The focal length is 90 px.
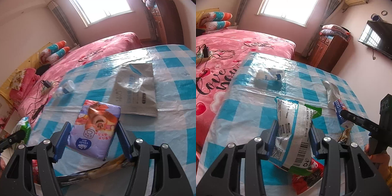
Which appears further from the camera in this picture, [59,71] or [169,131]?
[59,71]

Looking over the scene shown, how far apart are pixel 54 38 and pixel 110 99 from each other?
118.88 inches

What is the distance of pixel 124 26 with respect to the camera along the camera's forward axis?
178.3 centimetres

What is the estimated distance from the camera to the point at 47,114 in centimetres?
28.8

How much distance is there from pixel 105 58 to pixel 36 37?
262.8 centimetres

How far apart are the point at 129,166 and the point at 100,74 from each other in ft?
0.907

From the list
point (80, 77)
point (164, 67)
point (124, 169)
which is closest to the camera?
point (124, 169)

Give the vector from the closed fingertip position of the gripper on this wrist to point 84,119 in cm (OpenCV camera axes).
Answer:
(-1.4, -1.2, -1.2)

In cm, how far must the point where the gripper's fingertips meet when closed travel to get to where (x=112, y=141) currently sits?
4.3

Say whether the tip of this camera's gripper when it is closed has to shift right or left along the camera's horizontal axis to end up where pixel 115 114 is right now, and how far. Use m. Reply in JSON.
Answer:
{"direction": "right", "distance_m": 0.026}

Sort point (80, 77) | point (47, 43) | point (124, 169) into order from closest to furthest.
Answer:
point (124, 169) < point (80, 77) < point (47, 43)

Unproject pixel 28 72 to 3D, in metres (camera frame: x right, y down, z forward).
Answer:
(-1.268, -0.476, 1.307)

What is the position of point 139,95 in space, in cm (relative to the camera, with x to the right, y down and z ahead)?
(7.2, -0.4, 14.8)

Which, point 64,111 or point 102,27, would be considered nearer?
point 64,111

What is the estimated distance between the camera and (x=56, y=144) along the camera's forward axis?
7.1 centimetres

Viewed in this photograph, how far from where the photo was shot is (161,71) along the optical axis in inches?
7.38

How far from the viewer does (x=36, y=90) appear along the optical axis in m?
1.078

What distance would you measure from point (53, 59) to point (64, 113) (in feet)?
6.371

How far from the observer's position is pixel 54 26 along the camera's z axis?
2.081m

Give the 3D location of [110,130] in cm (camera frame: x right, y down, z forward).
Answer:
(1.5, 3.7, 10.2)

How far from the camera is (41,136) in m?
0.221

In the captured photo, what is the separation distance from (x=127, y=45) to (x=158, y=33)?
1.441 meters

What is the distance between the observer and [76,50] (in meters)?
1.687

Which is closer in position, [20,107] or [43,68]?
[20,107]

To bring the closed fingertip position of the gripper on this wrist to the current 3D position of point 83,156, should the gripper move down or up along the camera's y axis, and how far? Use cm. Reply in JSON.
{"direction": "down", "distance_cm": 6.3}

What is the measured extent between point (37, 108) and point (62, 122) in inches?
22.01

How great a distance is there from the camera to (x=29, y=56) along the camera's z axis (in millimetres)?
1678
